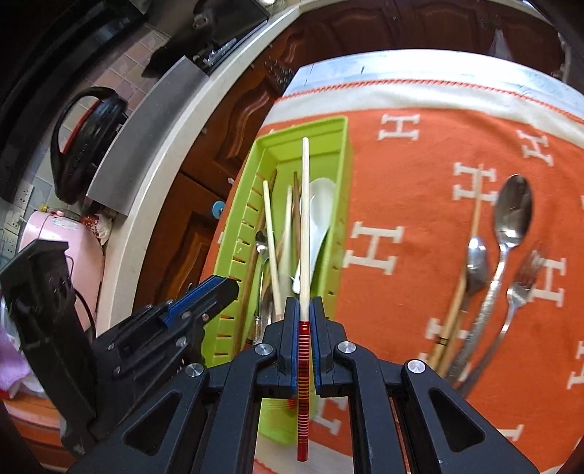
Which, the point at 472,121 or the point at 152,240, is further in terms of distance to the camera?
the point at 152,240

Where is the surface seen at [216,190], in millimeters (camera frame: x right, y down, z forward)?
(-170, -120, 413)

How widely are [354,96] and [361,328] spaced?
0.30m

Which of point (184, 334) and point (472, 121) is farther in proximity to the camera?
point (472, 121)

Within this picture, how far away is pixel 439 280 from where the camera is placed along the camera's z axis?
154mm

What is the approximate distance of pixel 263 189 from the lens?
9.77 inches

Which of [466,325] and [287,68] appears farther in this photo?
[287,68]

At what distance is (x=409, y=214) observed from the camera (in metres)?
0.18

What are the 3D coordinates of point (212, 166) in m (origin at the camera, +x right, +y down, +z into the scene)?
(-0.175, -0.165, 0.394)

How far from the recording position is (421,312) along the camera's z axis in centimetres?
15.4

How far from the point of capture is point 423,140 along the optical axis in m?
0.19

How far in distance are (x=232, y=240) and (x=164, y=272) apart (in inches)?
8.32

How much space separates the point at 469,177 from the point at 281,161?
22.2cm

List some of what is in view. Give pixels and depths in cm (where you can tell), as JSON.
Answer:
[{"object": "fork", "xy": [522, 284]}, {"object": "tray", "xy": [329, 128], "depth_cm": 21.0}, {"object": "smaller spoon", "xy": [476, 263], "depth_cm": 13.2}, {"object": "wooden chopstick", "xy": [460, 292], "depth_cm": 13.9}, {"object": "large metal spoon", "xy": [511, 219]}]

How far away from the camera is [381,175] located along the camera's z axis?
20.7 cm

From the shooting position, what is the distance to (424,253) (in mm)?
166

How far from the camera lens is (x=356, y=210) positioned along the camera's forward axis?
209mm

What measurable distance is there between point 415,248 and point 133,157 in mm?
428
